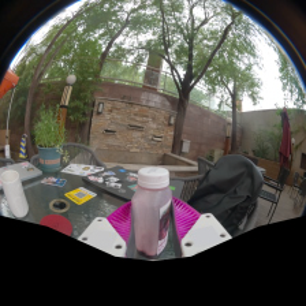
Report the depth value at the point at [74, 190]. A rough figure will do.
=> Estimated at 32 cm.
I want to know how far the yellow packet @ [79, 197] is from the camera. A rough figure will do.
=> The camera is 29 cm from the yellow packet @ [79, 197].
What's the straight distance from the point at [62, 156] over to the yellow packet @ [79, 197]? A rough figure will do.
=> ~30 cm
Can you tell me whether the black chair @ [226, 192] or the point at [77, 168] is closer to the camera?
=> Going with the black chair @ [226, 192].
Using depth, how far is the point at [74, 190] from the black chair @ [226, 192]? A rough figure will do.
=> roughly 58 cm
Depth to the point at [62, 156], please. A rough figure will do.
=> I'd say 45 cm.
